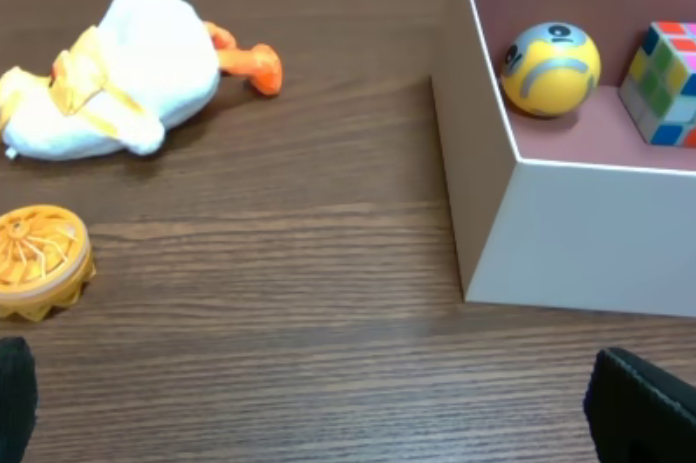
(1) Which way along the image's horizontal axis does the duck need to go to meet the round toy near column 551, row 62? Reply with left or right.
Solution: right
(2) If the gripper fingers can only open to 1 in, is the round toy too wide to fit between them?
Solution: yes
